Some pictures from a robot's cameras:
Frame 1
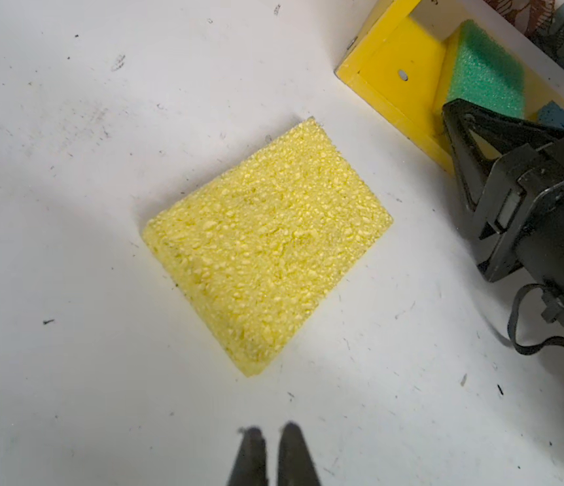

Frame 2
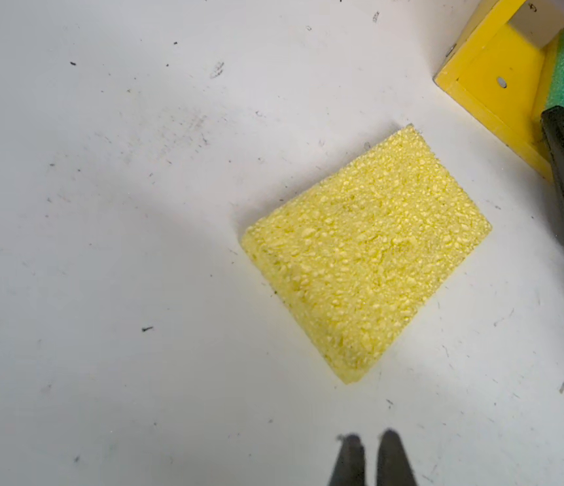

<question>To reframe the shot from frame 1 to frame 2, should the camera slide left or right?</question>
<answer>left</answer>
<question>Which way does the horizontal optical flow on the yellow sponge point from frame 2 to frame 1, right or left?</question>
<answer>left</answer>
